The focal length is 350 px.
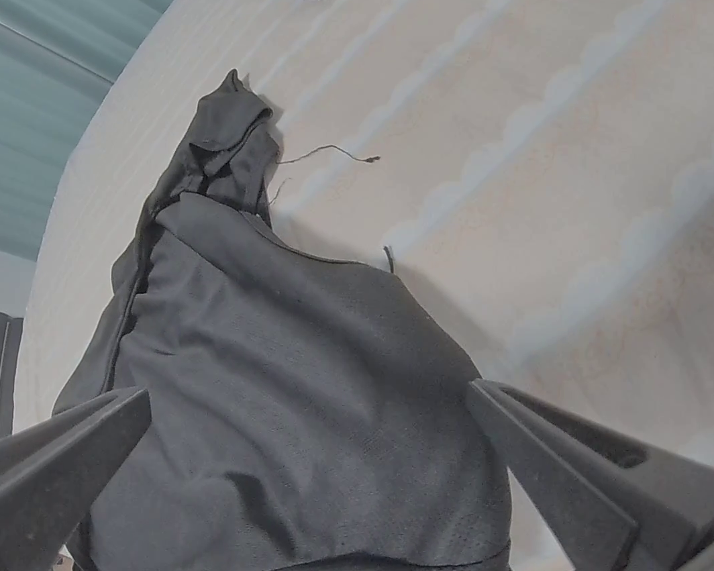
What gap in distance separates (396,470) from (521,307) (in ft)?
0.273

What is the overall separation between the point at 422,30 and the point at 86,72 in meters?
1.781

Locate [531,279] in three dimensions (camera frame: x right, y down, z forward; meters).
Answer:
(0.074, -0.001, 0.143)

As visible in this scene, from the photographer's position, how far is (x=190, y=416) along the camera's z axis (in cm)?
23.4

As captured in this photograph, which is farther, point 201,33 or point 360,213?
point 201,33

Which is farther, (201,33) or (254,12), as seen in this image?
(201,33)

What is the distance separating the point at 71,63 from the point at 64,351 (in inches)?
58.52

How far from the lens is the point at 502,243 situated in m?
0.152

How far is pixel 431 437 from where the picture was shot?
0.134m

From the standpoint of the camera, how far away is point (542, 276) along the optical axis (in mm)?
140

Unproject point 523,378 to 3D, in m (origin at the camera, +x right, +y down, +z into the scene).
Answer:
(0.067, 0.038, 0.138)

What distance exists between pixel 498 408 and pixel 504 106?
147 mm

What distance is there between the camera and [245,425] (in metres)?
0.203

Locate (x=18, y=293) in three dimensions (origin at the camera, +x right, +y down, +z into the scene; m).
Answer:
(-2.335, 0.173, 1.757)

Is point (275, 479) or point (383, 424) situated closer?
point (383, 424)

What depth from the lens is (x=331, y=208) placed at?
21.2 cm

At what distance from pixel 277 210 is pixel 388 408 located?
15.7 cm

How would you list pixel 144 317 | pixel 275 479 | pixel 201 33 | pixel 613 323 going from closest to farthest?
pixel 613 323 < pixel 275 479 < pixel 144 317 < pixel 201 33

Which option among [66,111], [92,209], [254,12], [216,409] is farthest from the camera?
[66,111]

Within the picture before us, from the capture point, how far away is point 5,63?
86.2cm

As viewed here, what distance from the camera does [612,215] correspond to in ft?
0.416

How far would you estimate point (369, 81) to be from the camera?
0.216m

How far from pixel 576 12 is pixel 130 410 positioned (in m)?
0.262
